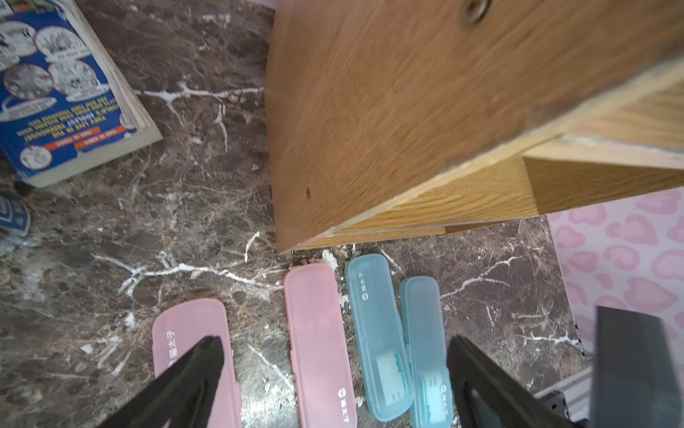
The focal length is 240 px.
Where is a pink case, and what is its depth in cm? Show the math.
Location: (319, 355)
Endpoints: (291, 352), (346, 344)
Size in pixels = sqrt((346 - 291)^2 + (352 - 344)^2) = 56 px
True size: about 7.7 cm
Distance = focal length * true size / size in pixels = 240 * 7.7 / 56 = 33.0 cm
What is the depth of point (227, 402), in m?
0.28
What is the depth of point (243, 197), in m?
0.34
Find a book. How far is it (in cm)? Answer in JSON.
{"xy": [74, 118], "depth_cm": 26.2}
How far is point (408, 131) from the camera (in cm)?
8.9
